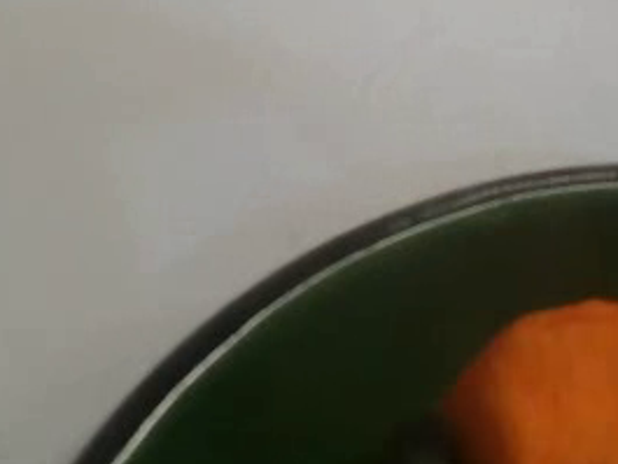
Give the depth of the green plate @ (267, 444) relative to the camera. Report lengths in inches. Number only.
8.3
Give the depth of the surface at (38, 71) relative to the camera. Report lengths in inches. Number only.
10.3
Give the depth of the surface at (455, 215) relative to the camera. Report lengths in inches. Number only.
9.0
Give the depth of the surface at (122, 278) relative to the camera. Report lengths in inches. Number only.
9.5
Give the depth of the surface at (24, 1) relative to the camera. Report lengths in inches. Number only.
10.7
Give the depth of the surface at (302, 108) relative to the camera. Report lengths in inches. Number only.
10.5
